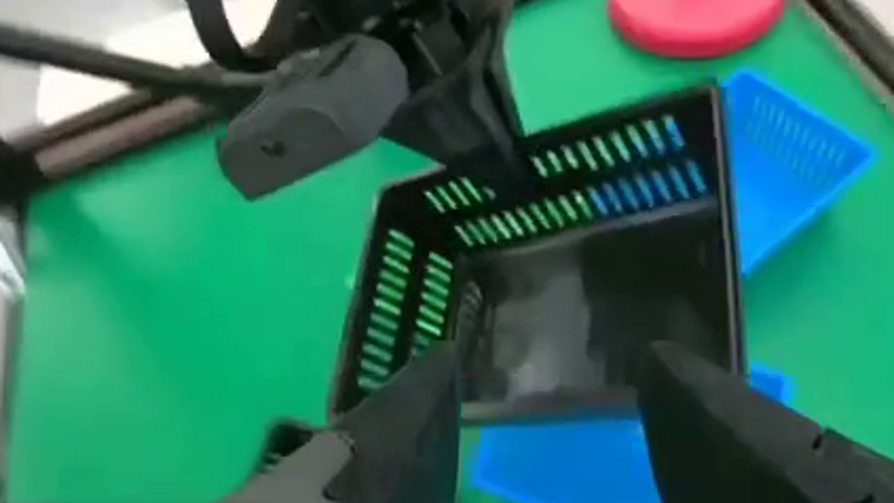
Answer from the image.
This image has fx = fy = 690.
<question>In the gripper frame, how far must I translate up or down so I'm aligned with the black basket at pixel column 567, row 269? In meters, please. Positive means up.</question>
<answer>-0.055</answer>
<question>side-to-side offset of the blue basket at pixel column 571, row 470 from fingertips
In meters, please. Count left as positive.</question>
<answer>-0.043</answer>
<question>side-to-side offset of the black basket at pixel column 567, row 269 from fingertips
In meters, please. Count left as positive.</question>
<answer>-0.025</answer>
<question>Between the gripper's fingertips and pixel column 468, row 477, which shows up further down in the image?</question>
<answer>pixel column 468, row 477</answer>
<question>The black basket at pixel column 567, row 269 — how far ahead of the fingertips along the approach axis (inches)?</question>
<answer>7.1</answer>
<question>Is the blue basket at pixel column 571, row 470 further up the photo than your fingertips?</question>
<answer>no</answer>
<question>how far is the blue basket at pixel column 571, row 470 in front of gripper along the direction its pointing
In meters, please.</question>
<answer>0.253</answer>
